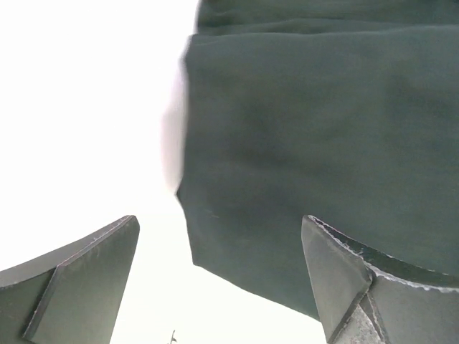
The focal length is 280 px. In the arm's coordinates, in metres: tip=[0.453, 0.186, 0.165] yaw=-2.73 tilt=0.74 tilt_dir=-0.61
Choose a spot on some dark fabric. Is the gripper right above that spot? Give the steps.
Dark fabric: pixel (324, 102)
Spot straight below the gripper: (269, 182)
Offset right in the picture: about 0.037 m
Offset up in the picture: about 0.063 m
Picture right, in the arm's axes = (cos(yaw), sin(yaw)) = (cos(-2.73), sin(-2.73)) = (-0.916, -0.400)
Picture up, in the arm's axes = (-sin(yaw), cos(yaw)) = (0.400, -0.916)
Move = offset right * picture right + offset up * picture up = 0.037 * (-0.916, -0.400) + 0.063 * (0.400, -0.916) = (-0.009, -0.073) m
Target = tip + move = (0.453, 0.186) + (-0.009, -0.073) = (0.444, 0.113) m
Distance to move = sqrt((-0.009)^2 + (-0.073)^2) = 0.074 m
Lined up (within 0.02 m)? 0.074 >= 0.02, so no
